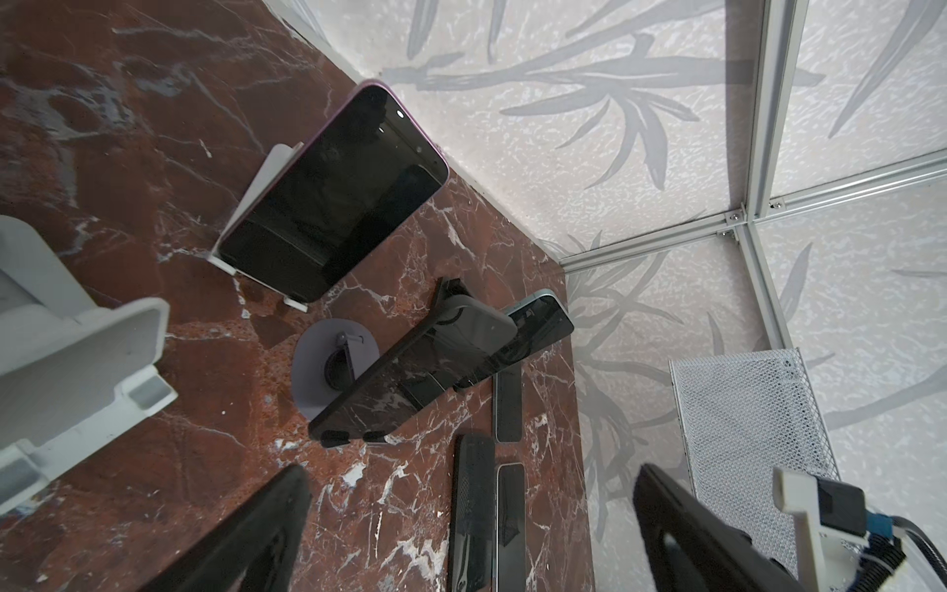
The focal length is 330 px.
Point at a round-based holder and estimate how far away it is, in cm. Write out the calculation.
Position in the image: (328, 353)
Edges: (291, 392), (362, 325)
Apparent size = √((362 − 291)² + (392 − 325)²) = 98 px
Physical size ≈ 7.9 cm
Distance = focal length × physical size / apparent size = 330 × 7.9 / 98 = 26.6 cm
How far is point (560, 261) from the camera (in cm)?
86.7
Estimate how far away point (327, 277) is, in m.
0.241
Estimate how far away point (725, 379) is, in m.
0.566
